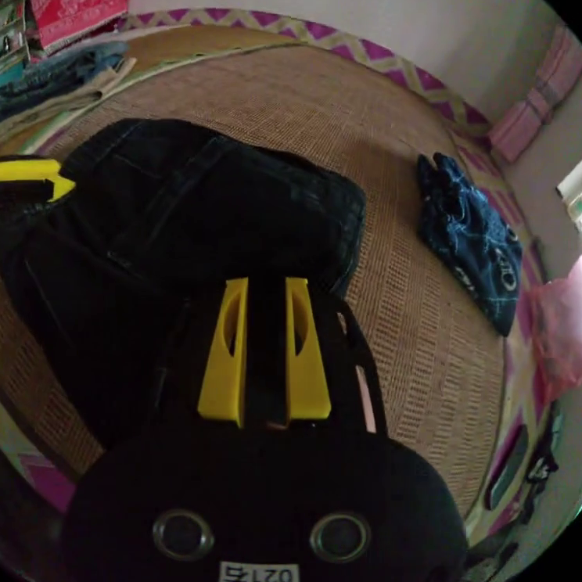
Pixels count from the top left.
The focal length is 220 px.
### Give me the range from the camera to the point at 448,382.
Approx. 25.0 centimeters.

### Report the depth value at the point at 205,118.
Approx. 30.6 centimeters.

### Where along the depth axis is the point at 399,109, counting from the camera?
Approx. 64.7 centimeters.

### The point at 431,174 — depth?
Approx. 36.7 centimeters.

### I need to know: is the point at 363,126 nearer the camera than the point at 304,133 is? (yes/no)
No.

### Depth to the point at 462,343, please.
Approx. 28.1 centimeters.

### For the log: distance between the point at 462,343 and the point at 448,382?
Approx. 7.0 centimeters.

### Not the pixel distance, the real one: how far is the point at 399,109 from the point at 431,174?
Approx. 56.7 centimeters.

